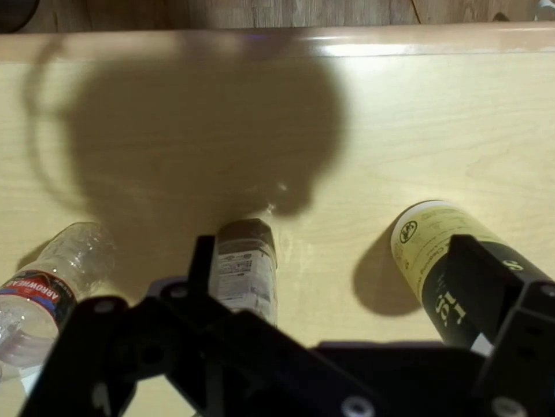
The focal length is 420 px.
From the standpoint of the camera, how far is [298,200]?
1.399 feet

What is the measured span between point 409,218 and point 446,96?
0.117 metres

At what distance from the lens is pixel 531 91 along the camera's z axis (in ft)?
1.302

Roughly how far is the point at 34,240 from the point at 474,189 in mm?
452

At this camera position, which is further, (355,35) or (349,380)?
(355,35)

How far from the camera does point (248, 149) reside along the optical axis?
1.340 feet

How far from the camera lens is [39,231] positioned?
432 millimetres

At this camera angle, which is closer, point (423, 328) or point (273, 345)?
point (273, 345)

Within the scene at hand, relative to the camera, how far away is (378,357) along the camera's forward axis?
0.312ft

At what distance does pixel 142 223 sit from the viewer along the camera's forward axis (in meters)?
0.432

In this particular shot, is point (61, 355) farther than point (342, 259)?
No

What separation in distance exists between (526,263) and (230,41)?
29.7 centimetres

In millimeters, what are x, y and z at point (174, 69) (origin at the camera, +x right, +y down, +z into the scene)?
(-94, -126, 383)

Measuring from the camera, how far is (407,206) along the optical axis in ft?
1.413

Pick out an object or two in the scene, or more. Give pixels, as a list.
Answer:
- clear Arrowhead bottle (39, 296)

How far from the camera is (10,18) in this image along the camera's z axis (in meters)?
0.998

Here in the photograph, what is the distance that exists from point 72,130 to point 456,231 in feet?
1.172

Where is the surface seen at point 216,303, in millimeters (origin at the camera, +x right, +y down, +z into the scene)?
(-16, 25, 110)
